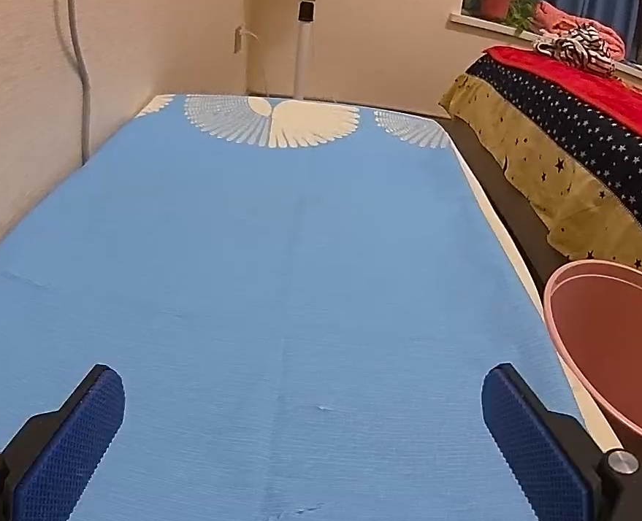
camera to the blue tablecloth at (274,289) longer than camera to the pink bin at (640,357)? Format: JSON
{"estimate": false}
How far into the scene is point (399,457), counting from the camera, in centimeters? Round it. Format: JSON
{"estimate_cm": 23}
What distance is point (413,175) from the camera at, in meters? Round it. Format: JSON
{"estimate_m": 0.53}
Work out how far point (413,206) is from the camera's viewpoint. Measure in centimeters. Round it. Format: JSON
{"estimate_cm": 47}
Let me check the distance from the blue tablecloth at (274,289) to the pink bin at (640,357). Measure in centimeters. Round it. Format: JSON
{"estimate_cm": 43}
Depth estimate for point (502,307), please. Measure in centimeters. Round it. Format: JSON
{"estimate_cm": 33}
